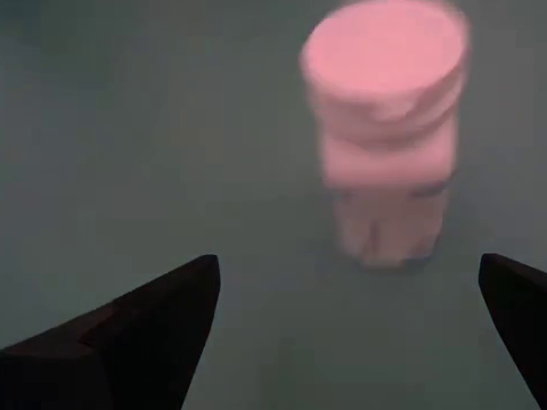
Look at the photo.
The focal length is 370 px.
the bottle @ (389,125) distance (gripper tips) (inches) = 1.7
